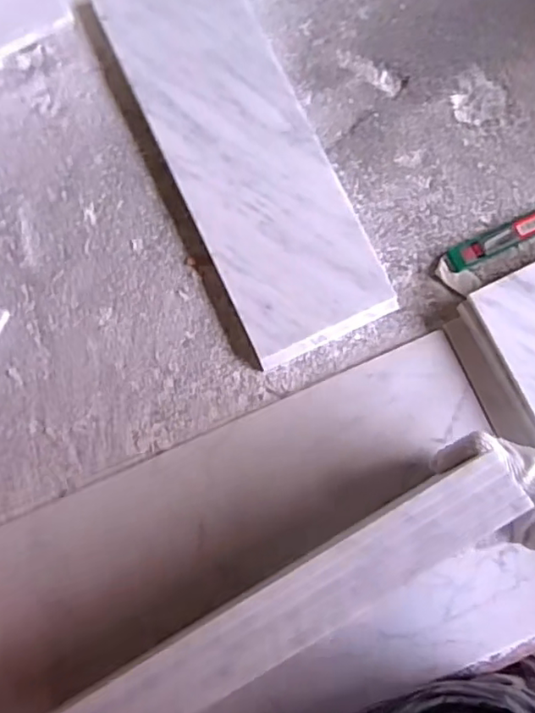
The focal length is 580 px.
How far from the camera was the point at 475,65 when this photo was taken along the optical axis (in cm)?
65.8

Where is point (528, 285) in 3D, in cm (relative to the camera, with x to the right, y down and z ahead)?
(25.1, -6.7, 55.7)

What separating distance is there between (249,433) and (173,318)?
15.0 cm

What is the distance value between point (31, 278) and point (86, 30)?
0.29 meters

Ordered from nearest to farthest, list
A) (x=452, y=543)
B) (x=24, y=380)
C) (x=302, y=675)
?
(x=452, y=543)
(x=302, y=675)
(x=24, y=380)

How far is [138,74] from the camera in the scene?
2.178 ft

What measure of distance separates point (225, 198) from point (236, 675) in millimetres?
448

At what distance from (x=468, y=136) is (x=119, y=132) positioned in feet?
1.25

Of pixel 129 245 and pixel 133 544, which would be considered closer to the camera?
pixel 133 544

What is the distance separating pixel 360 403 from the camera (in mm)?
568

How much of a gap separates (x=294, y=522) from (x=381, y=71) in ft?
1.63

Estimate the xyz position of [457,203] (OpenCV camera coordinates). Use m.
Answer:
(0.201, -0.160, 0.624)

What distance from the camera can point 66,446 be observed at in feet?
2.00

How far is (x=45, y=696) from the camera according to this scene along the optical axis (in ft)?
1.78

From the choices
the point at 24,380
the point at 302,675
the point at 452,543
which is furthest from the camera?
the point at 24,380

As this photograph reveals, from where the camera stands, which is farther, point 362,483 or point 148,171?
point 148,171

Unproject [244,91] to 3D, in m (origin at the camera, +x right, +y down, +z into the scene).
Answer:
(-0.024, -0.279, 0.645)

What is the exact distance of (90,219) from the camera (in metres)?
0.66

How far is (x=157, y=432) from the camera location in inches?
23.76

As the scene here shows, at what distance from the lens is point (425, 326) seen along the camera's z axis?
0.60 meters

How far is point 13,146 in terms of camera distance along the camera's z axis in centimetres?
68.1

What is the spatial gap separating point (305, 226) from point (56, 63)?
35.3cm
